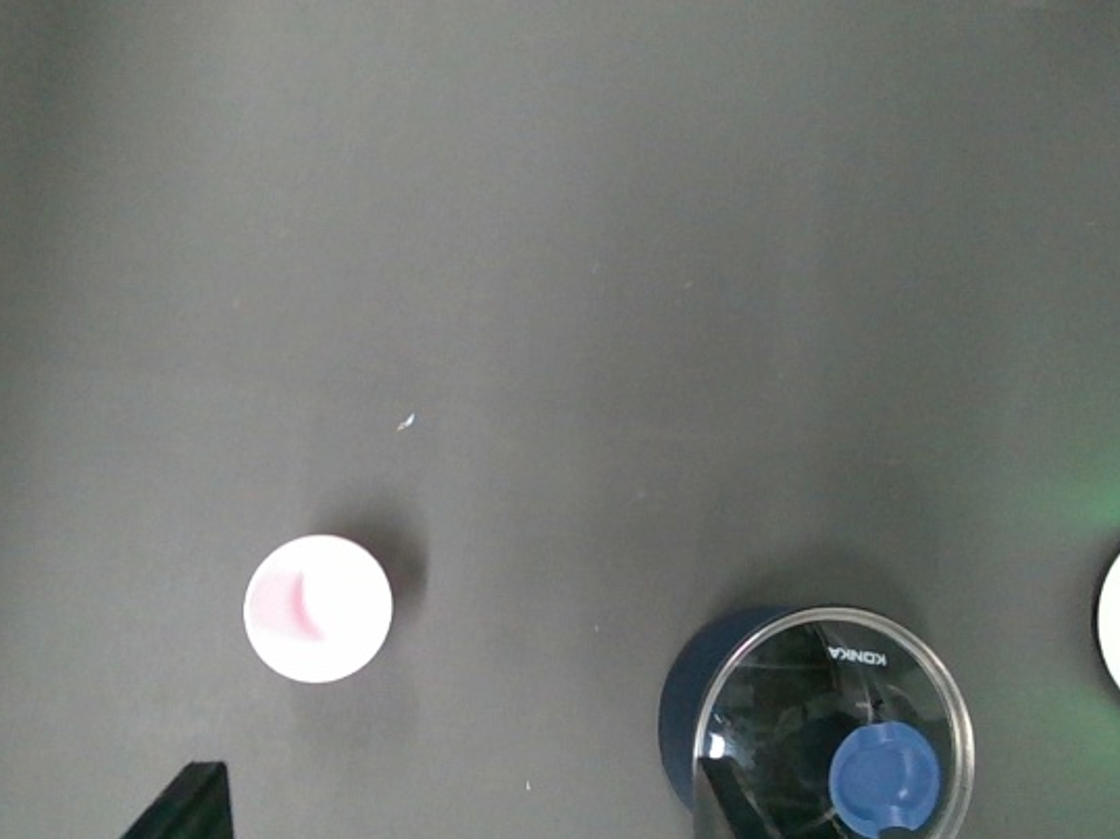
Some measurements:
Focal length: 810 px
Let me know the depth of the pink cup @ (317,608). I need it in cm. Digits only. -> 46.0
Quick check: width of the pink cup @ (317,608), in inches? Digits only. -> 3.0
